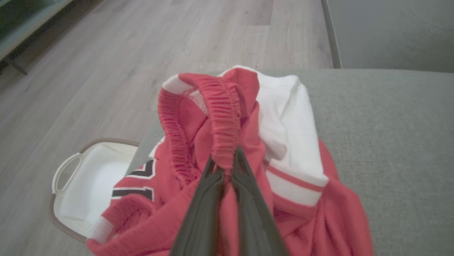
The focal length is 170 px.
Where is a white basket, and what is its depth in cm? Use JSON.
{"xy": [79, 201], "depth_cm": 45.0}
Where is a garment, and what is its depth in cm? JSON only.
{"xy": [320, 219], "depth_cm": 9.5}
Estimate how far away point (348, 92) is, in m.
0.185
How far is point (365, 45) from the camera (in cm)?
41.7
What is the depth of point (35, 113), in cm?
86.4
